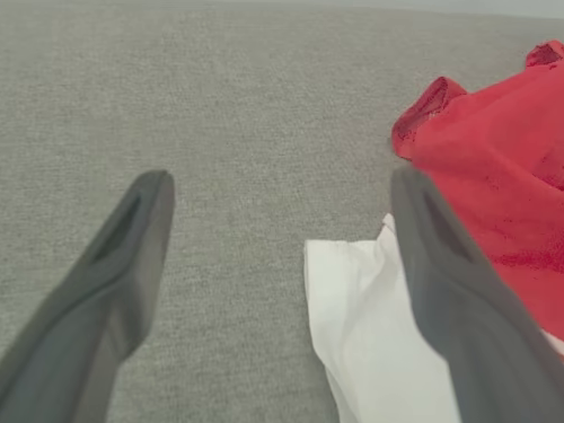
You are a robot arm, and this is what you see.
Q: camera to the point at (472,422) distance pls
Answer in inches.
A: 2.8 inches
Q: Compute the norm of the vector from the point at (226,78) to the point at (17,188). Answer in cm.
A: 13.6 centimetres
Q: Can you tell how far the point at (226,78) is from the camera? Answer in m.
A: 0.326 metres
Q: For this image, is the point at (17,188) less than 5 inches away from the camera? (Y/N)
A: N
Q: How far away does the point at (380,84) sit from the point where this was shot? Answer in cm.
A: 34.6 centimetres
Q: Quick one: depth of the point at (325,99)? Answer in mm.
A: 323 millimetres
